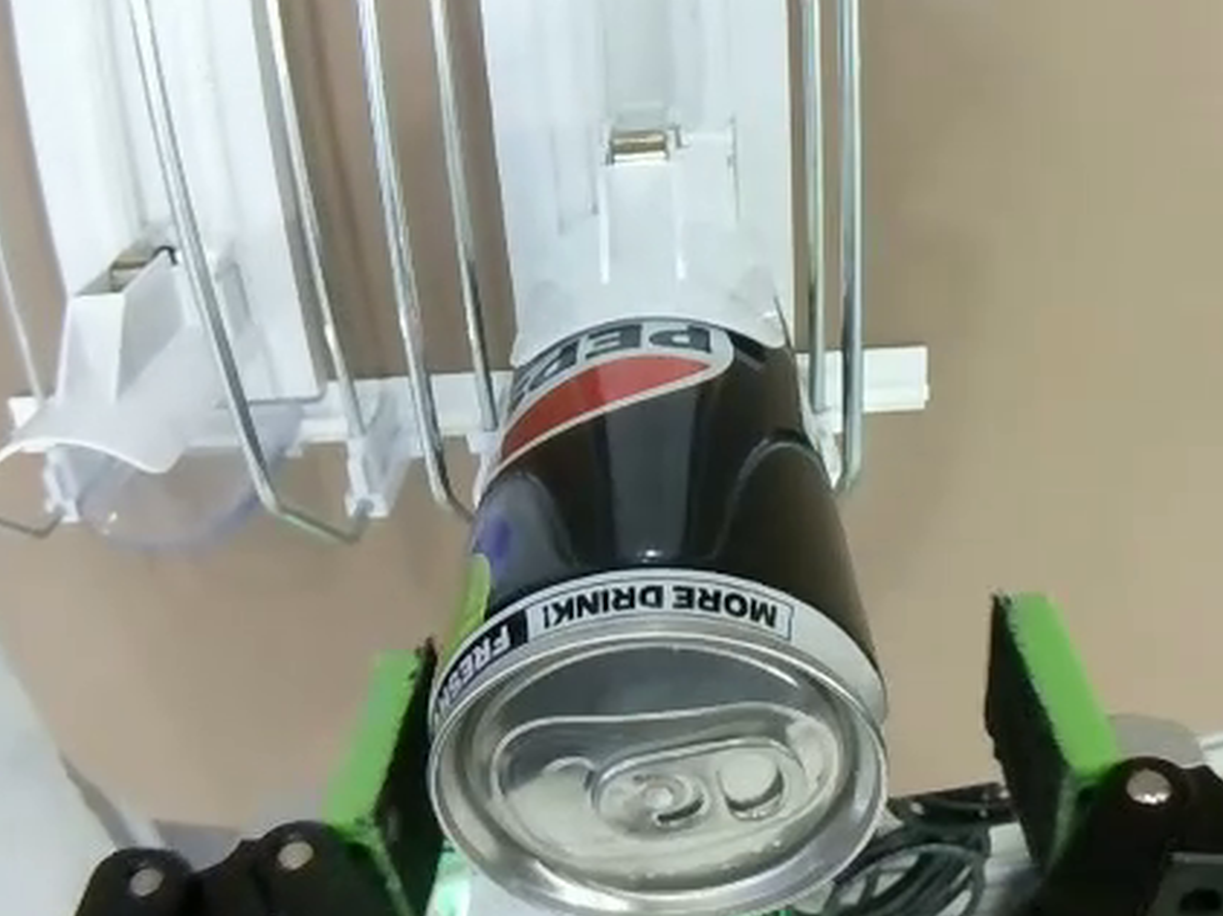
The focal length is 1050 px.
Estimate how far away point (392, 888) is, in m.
0.099
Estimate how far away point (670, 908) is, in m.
0.124
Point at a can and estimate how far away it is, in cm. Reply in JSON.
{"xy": [659, 705], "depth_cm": 11.1}
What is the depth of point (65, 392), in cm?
18.9
